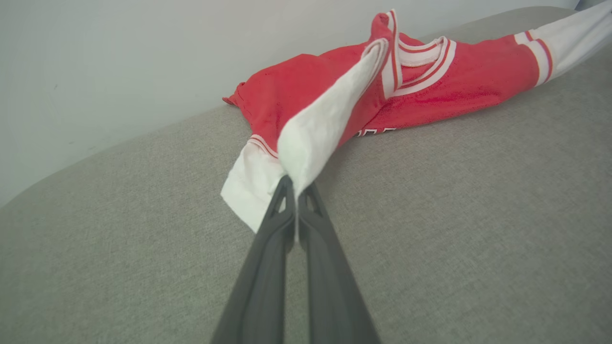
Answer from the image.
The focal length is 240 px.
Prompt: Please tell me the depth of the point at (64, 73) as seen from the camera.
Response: About 39.4cm

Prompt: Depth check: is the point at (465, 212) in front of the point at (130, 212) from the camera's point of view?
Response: Yes

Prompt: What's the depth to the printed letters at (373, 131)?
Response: About 25.3cm

